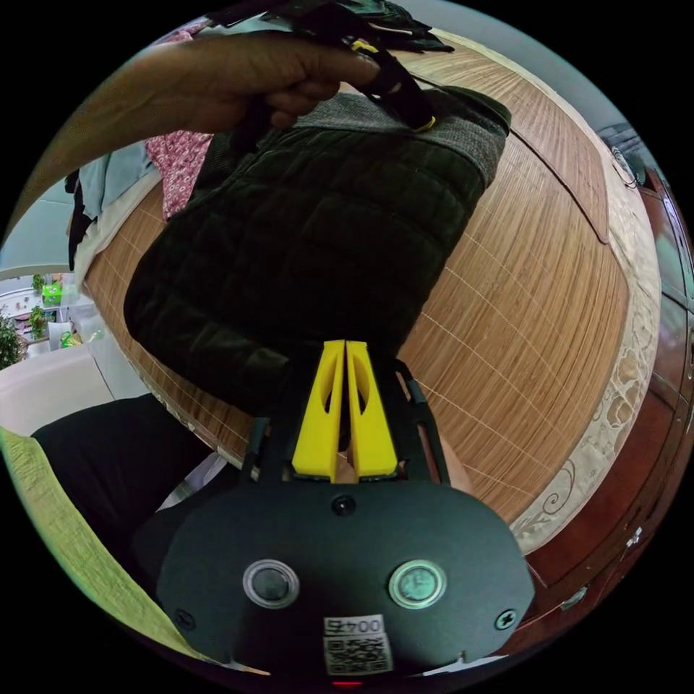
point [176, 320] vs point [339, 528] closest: point [339, 528]
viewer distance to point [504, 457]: 21.6 cm
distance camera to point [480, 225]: 17.0 cm
